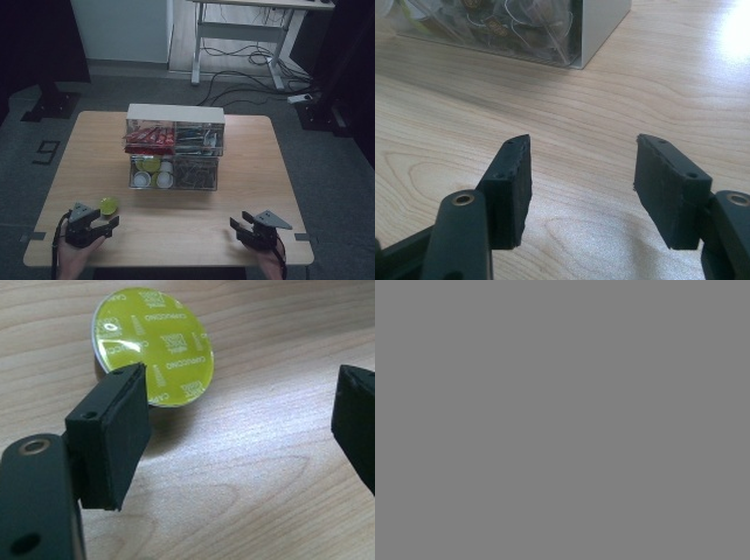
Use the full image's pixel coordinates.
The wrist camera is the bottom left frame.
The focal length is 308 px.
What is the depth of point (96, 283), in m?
0.182
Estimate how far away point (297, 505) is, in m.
0.136
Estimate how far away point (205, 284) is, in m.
0.202
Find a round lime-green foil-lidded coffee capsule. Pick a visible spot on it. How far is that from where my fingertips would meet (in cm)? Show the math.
Where the fingertips would meet: pixel (235, 377), depth ≈ 10.8 cm
Round lime-green foil-lidded coffee capsule: pixel (153, 345), depth ≈ 12.2 cm
Forward = object depth - fingertip depth = 12.2 - 10.8 = 1.4 cm
Right of the fingertips ≈ -3.2 cm
Down from the fingertips ≈ -1.3 cm
Distance = √(forward² + right² + down²) = √(1.4² + (-3.2)² + (-1.3)²) = 3.7 cm
